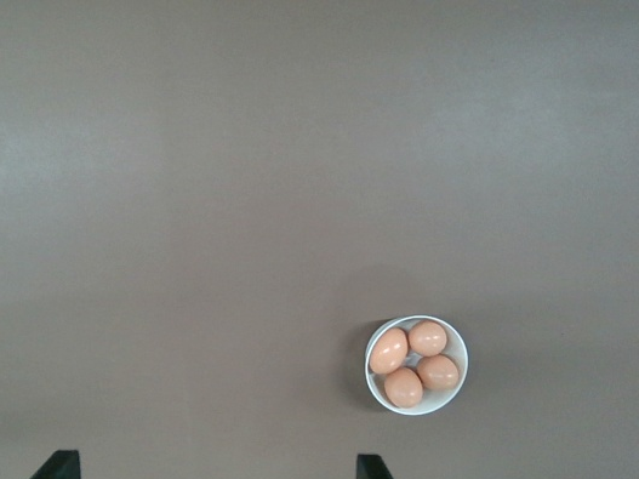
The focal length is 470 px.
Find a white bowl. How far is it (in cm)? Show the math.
Location: (435, 399)
Edge pixels: (416, 315), (416, 415)
Apparent span = 415 - 315 = 100 px
Physical span: about 11.7 cm
Depth = focal length * physical span / apparent span = 470 * 11.7 / 100 = 55.0 cm
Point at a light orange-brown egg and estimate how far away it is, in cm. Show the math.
Location: (438, 372)
Edge pixels: (420, 375), (457, 369)
Apparent span = sqrt((457 - 420)^2 + (375 - 369)^2) = 37 px
Physical span: about 4.2 cm
Depth = focal length * physical span / apparent span = 470 * 4.2 / 37 = 53.4 cm
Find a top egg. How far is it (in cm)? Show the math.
Location: (427, 336)
Edge pixels: (409, 338), (446, 338)
Apparent span = 446 - 409 = 37 px
Physical span: about 4.1 cm
Depth = focal length * physical span / apparent span = 470 * 4.1 / 37 = 52.1 cm
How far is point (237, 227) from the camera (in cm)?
55.3
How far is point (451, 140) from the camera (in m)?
0.54
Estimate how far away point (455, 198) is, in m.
0.55
